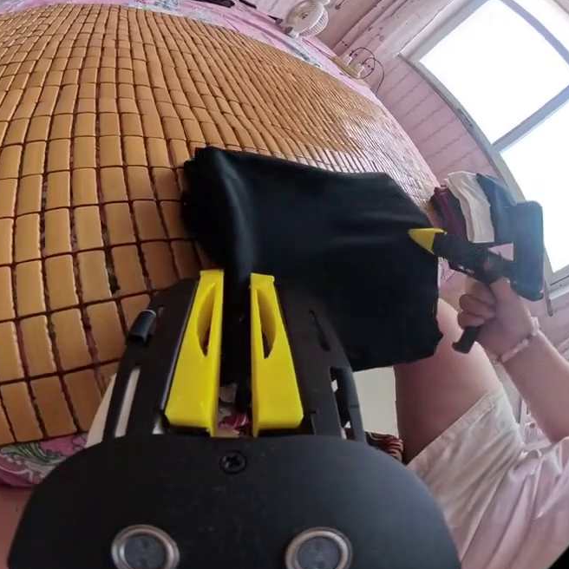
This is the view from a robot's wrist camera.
pixel x=116, y=274 z distance from camera ... 16.8 centimeters
farthest of pixel x=140, y=290 and pixel x=162, y=414 ... pixel x=140, y=290
distance between pixel x=24, y=289 and pixel x=140, y=290 ... 9.9 centimeters
distance from camera to pixel x=325, y=97 ... 66.5 centimeters
pixel x=24, y=289/pixel x=286, y=378 closer to camera ... pixel x=286, y=378
pixel x=371, y=125 camera distance ... 86.0 centimeters
